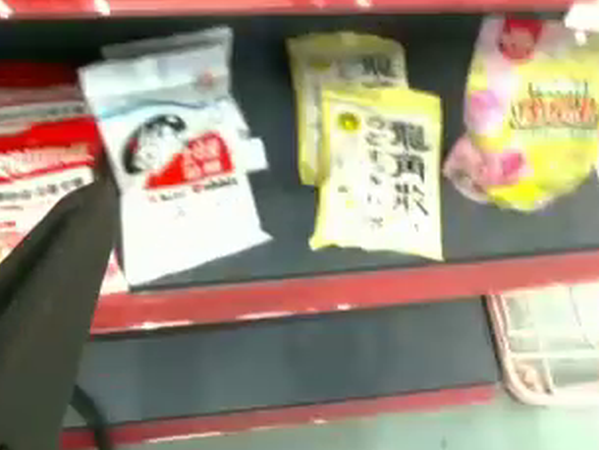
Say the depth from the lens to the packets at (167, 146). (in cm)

~62.2 cm

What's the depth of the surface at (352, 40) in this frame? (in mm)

~736 mm

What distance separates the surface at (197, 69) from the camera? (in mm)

~655 mm

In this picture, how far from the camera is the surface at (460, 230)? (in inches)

~26.3 in

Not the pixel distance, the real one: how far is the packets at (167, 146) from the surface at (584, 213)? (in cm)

~44.3 cm

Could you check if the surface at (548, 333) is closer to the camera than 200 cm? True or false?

true

